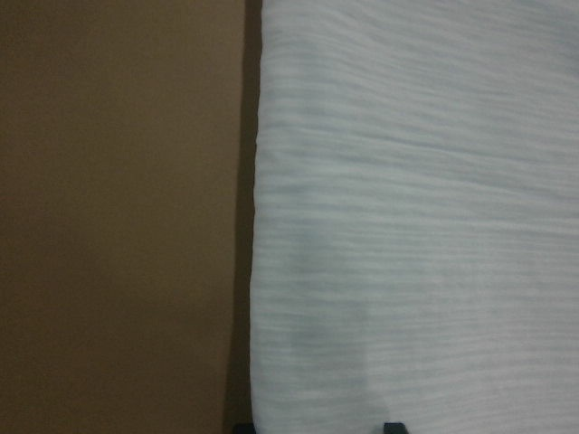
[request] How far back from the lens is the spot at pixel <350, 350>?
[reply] It's 15.3 centimeters away.
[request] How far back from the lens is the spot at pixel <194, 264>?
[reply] It's 15.3 centimeters away.
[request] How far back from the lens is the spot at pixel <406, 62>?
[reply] It's 16.9 centimeters away.
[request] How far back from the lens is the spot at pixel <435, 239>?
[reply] It's 16.8 centimeters away.
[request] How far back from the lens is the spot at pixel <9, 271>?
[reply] It's 13.9 centimeters away.
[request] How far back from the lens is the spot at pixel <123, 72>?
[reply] It's 14.9 centimeters away.
